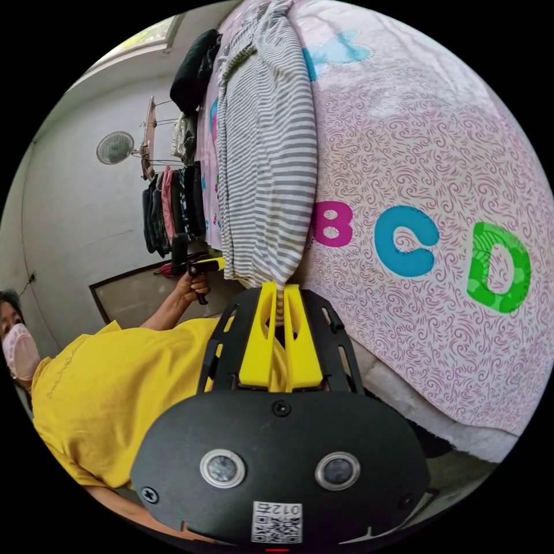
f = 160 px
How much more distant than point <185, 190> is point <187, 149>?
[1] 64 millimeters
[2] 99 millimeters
2
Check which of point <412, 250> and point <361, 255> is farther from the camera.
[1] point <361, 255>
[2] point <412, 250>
1
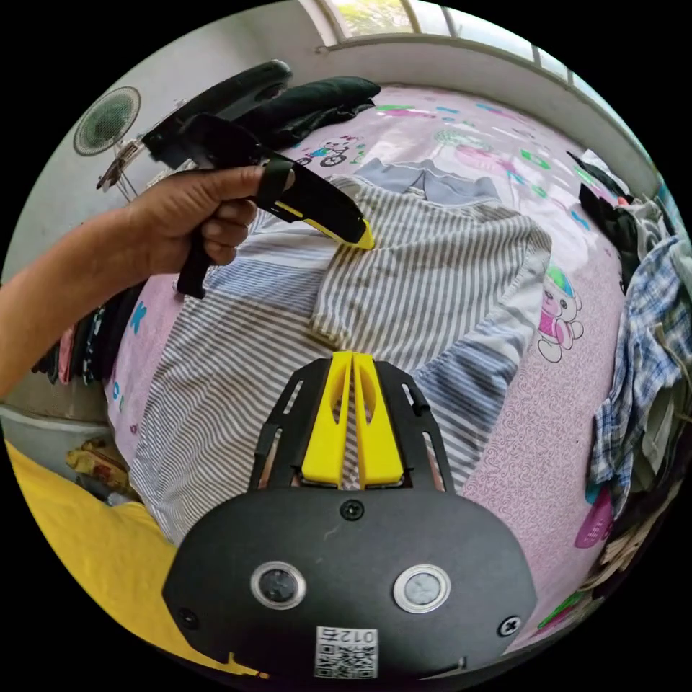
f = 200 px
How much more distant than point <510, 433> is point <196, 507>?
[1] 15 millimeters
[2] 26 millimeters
2
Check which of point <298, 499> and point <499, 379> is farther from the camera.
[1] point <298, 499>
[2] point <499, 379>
2
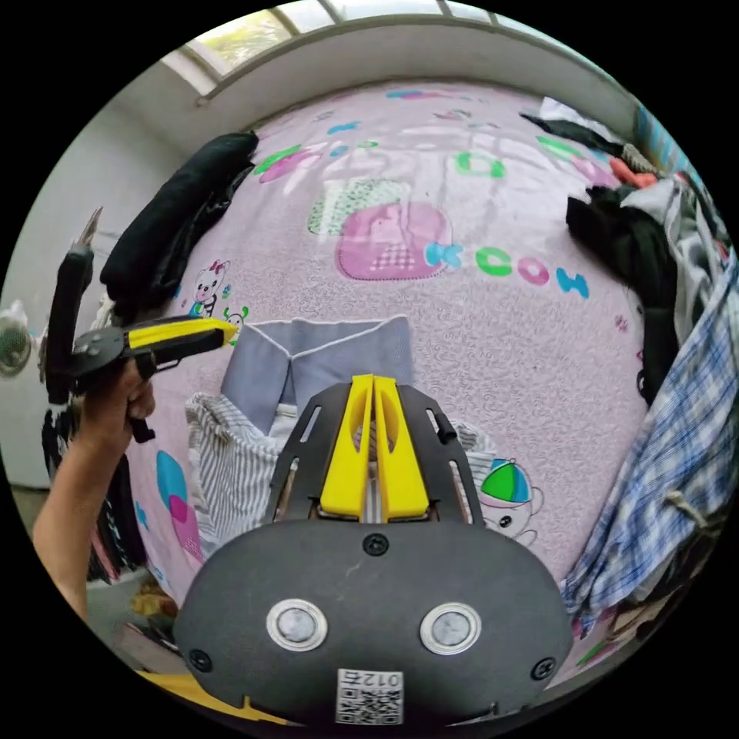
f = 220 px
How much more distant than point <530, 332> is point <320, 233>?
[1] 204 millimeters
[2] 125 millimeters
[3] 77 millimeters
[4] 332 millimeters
3
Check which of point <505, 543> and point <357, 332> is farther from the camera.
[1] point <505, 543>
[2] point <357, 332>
2
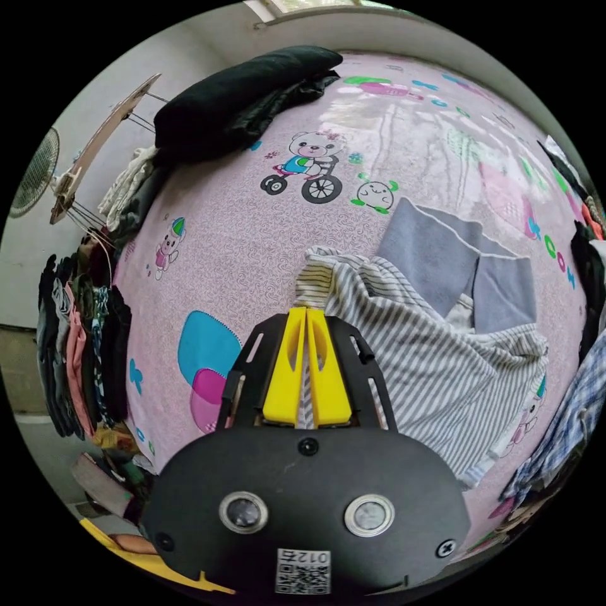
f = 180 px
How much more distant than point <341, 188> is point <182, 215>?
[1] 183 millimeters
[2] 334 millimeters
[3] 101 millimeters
3
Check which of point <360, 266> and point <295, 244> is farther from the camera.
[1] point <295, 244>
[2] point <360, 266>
1
